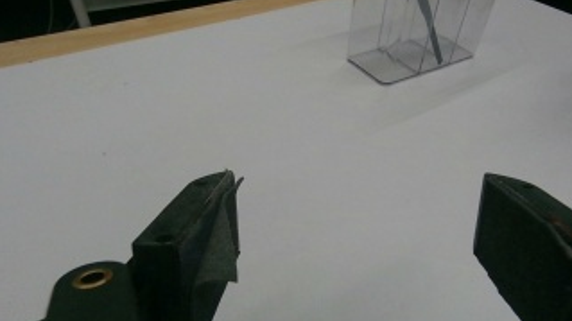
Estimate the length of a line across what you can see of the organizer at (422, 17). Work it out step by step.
Physical size: about 14.2 cm
Edges: (350, 25), (485, 25)
Size in the image = 485 - 350 = 135 px
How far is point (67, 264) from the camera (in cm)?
22.2
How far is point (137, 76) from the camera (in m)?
0.385
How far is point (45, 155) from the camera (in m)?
0.288
